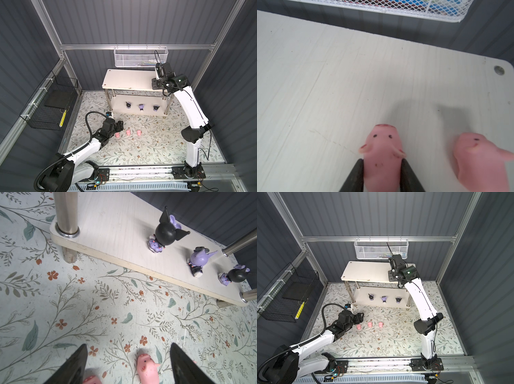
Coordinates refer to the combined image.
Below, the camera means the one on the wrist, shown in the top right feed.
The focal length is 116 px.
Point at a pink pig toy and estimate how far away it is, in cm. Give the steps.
Location: (383, 144)
Opposite edges: (364, 167), (401, 160)
Size in the image = sqrt((401 - 364)**2 + (167 - 160)**2) = 38 px
Actual size ~ 2.6 cm
Depth = focal length * actual size / size in the image = 116 * 2.6 / 38 = 7.9 cm
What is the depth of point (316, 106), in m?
0.123
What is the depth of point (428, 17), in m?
0.183
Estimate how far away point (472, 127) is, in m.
0.119
